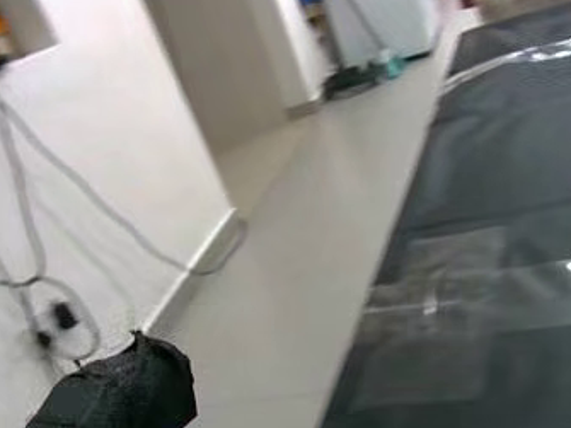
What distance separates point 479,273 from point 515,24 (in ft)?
1.910

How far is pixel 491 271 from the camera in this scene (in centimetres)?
36.1

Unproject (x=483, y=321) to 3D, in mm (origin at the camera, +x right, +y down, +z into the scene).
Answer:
(96, 52, 323)

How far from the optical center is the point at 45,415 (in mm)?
76

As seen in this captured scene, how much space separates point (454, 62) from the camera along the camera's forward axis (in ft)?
2.603

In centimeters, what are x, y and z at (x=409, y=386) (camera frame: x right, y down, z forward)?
(5.5, 7.7, 29.8)

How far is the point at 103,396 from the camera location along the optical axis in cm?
8.0

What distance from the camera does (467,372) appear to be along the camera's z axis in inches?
11.53

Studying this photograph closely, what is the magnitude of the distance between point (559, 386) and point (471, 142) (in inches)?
12.29

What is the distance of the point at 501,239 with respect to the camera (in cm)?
38.9

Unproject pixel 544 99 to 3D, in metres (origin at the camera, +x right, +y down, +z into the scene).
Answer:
(0.221, -0.098, 0.578)

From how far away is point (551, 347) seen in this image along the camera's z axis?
0.951 ft

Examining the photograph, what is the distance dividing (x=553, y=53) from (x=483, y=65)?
2.93 inches

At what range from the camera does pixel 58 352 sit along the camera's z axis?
1.579 metres

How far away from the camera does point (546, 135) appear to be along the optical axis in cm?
51.1
